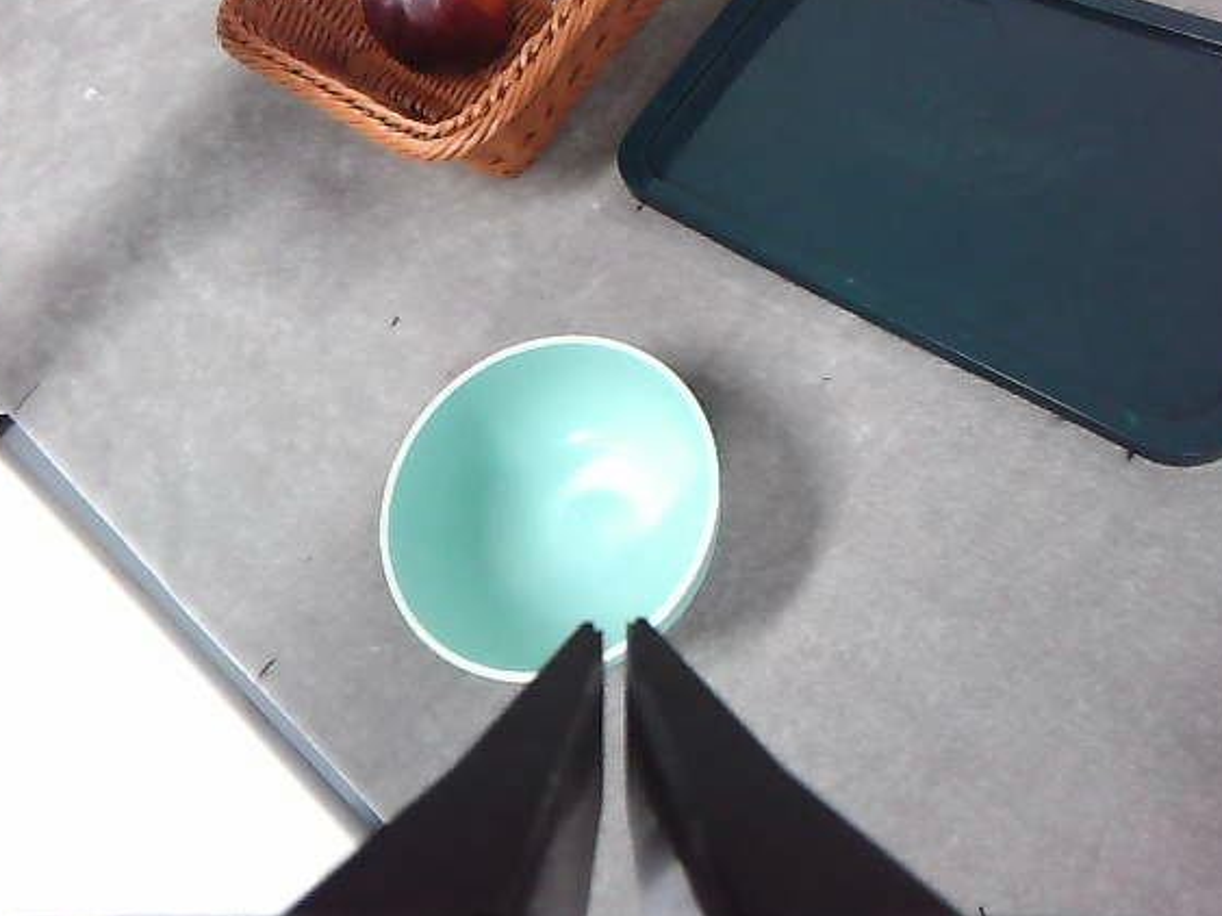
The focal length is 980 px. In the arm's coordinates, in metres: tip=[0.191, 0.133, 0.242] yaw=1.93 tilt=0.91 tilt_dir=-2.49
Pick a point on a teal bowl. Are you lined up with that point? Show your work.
Teal bowl: pixel (552, 491)
Where the gripper would land if lowered vertically: (853, 824)
Offset right in the picture ~ -0.100 m
Offset up in the picture ~ 0.120 m
Picture right, in the arm's axes = (cos(yaw), sin(yaw)) = (cos(1.93), sin(1.93)) = (-0.352, 0.936)
Picture up, in the arm's axes = (-sin(yaw), cos(yaw)) = (-0.936, -0.352)
Move = offset right * picture right + offset up * picture up = -0.100 * (-0.352, 0.936) + 0.120 * (-0.936, -0.352) = (-0.077, -0.136) m
Goal = tip + move = (0.191, 0.133) + (-0.077, -0.136) = (0.114, -0.003) m
Distance to move = sqrt((-0.077)**2 + (-0.136)**2) = 0.156 m
Lined up (within 0.02 m)? 0.156 >= 0.02, so no
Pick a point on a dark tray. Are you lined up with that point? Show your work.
Dark tray: pixel (1023, 166)
Where the gripper would land if lowered vertically: (853, 824)
Offset right in the picture ~ 0.090 m
Offset up in the picture ~ 0.227 m
Picture right, in the arm's axes = (cos(yaw), sin(yaw)) = (cos(1.93), sin(1.93)) = (-0.352, 0.936)
Picture up, in the arm's axes = (-sin(yaw), cos(yaw)) = (-0.936, -0.352)
Move = offset right * picture right + offset up * picture up = 0.090 * (-0.352, 0.936) + 0.227 * (-0.936, -0.352) = (-0.244, 0.004) m
Goal = tip + move = (0.191, 0.133) + (-0.244, 0.004) = (-0.053, 0.137) m
Distance to move = sqrt((-0.244)**2 + 0.004**2) = 0.244 m
Lined up (within 0.02 m)? 0.244 >= 0.02, so no
